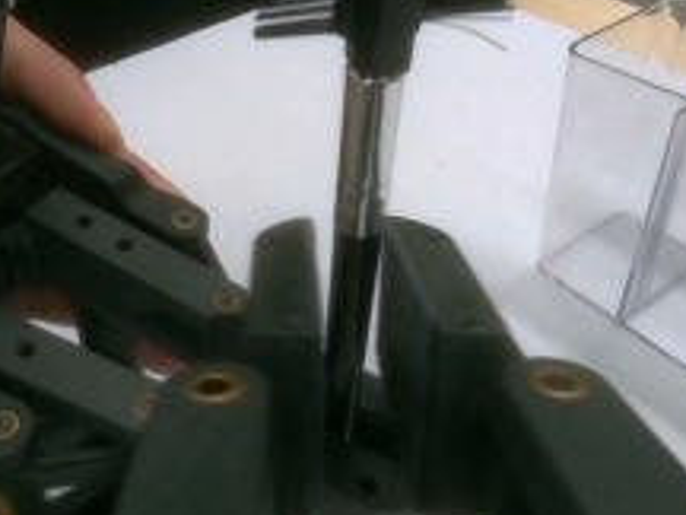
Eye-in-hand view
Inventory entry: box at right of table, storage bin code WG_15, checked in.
Is point (x=90, y=262) nearer to the point the photo was taken from than point (x=239, y=106)? Return JSON.
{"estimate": true}

What's the 3D distance point (x=347, y=491) to the upright pen @ (x=363, y=147), in mm? Roughly is fine. Return JSON.
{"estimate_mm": 59}

Please tell me whether point (x=468, y=195) or the upright pen @ (x=363, y=147) is farther from the camera. Return JSON.
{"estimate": "point (x=468, y=195)"}

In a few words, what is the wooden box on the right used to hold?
The box is see-through, not wooden.

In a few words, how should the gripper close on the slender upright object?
Gently, with even pressure.

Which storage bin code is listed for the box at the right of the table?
The listed storage bin code is WG_15.

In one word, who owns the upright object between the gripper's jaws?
Unknown

